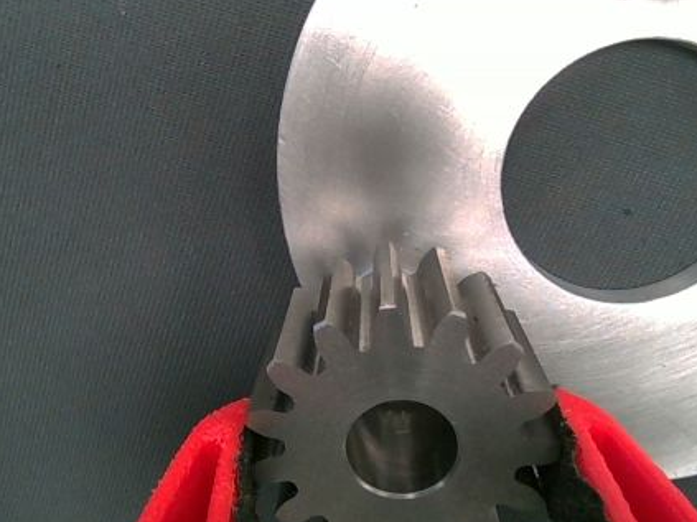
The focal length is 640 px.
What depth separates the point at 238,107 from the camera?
13.3cm

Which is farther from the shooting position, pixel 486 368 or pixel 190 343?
pixel 190 343

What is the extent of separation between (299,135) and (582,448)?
0.08 m

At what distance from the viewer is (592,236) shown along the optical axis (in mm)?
134

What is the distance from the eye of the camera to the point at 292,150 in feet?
0.41

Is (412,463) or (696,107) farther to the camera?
(696,107)

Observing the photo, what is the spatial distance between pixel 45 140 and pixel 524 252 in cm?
10.8

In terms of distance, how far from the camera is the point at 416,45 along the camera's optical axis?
118 mm

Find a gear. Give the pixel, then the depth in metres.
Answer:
[401, 432], 0.095 metres

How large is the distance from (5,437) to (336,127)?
12.2 cm

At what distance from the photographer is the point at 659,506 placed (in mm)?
72

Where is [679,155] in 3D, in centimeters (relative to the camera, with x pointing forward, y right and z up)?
(12.9, 6.7, 2.1)

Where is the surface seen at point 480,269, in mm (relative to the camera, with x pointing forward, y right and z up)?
(131, 27, -2)

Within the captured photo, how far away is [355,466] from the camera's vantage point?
0.09m

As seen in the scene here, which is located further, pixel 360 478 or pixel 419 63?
pixel 419 63

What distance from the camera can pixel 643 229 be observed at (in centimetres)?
13.3

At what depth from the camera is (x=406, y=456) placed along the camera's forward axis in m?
0.09

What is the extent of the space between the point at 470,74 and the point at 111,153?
7.8 centimetres
